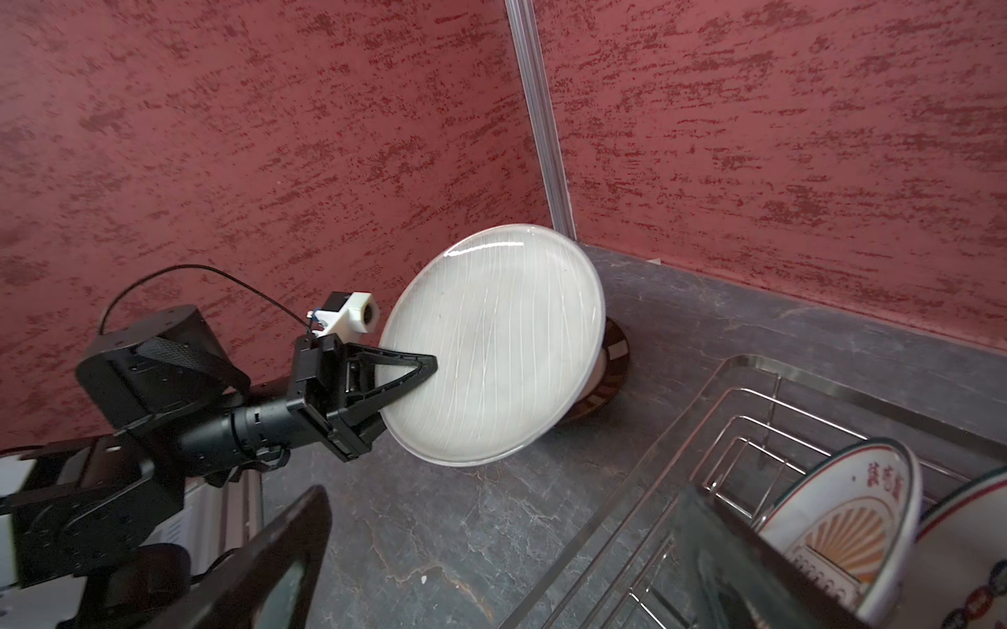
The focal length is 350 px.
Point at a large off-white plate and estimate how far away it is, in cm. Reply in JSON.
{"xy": [501, 306], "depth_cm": 32.0}
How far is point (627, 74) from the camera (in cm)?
54.1
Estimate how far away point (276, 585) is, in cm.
7.5
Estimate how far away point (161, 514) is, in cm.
24.9
